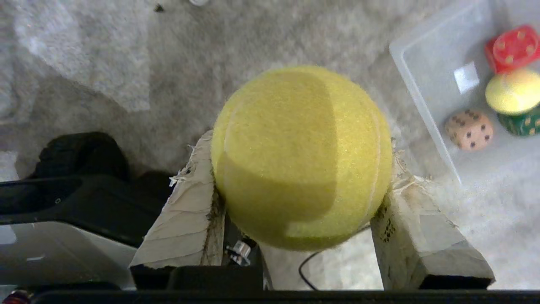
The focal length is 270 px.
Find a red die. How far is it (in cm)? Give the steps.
Position in the image: (512, 47)
Endpoints: (507, 31), (522, 67)
Size in the image = √((522 − 507)² + (67 − 31)²) = 39 px
Real size ≈ 5.4 cm
Depth = focal length × real size ÷ size in the image = 270 × 5.4 ÷ 39 = 37.4 cm
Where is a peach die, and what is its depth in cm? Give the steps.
Position in the image: (469, 129)
Endpoints: (459, 111), (480, 149)
Size in the image = √((480 − 459)² + (149 − 111)²) = 43 px
Real size ≈ 6.8 cm
Depth = focal length × real size ÷ size in the image = 270 × 6.8 ÷ 43 = 42.7 cm
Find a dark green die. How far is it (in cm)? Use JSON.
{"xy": [521, 123], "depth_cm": 41.3}
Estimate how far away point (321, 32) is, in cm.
39.7
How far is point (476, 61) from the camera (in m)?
0.413
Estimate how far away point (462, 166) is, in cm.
50.7
